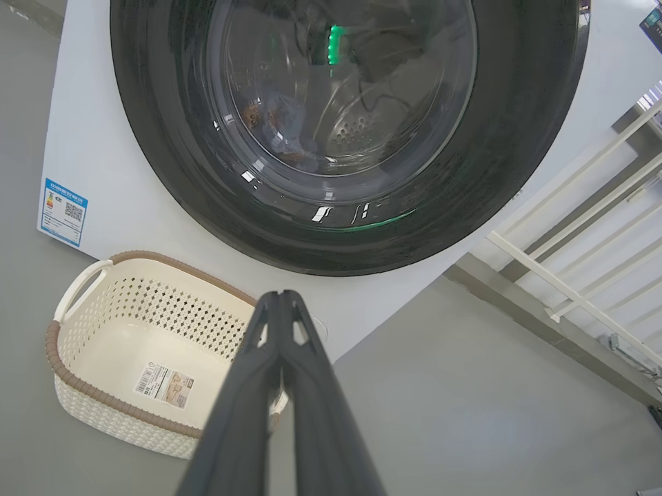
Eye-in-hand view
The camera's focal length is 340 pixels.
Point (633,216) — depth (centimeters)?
140.8cm

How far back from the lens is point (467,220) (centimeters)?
41.3cm

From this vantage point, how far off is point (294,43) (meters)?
0.370m

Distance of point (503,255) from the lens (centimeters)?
162.3cm

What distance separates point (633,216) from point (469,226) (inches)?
56.0in

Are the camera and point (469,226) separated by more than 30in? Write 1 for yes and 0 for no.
0

